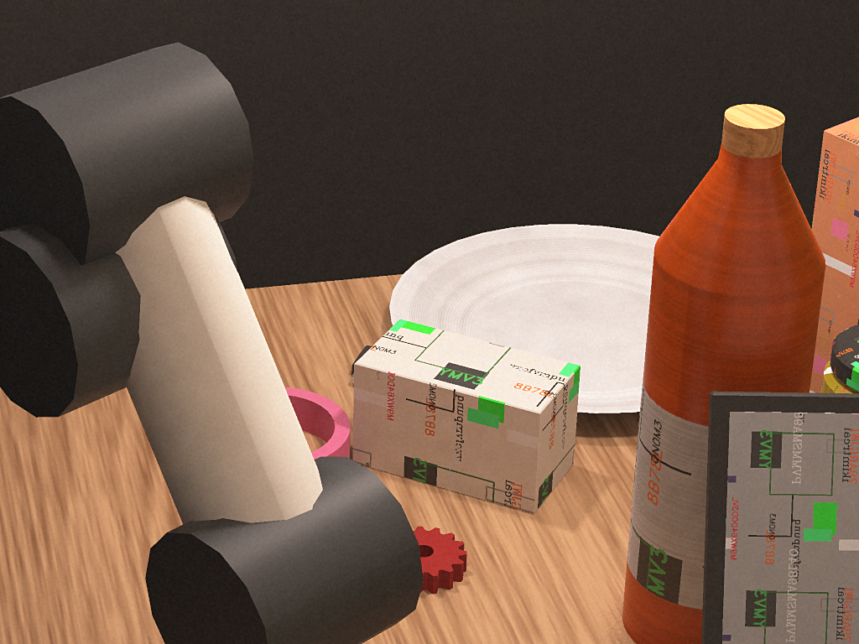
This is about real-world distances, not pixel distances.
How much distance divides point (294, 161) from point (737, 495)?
0.846 metres

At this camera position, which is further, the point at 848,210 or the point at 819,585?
the point at 848,210

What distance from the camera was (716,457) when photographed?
113.0 centimetres

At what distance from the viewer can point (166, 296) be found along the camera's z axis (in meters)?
0.951

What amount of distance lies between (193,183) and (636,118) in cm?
105.1

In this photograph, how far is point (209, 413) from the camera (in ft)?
3.129

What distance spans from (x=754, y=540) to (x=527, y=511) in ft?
0.880

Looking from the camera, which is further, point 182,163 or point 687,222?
point 687,222

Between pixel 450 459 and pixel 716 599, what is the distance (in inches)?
11.41

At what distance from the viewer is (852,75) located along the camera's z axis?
2.000m

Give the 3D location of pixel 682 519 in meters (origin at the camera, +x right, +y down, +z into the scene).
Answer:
(0.134, 0.105, 1.213)

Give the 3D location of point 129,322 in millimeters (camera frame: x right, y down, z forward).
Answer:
(-124, 0, 950)

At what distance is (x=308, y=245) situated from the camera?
6.386 ft

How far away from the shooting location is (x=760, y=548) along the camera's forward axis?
1134 mm

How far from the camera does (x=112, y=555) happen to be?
1331mm

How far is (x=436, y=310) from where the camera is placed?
5.167 feet

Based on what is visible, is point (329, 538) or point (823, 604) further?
point (823, 604)
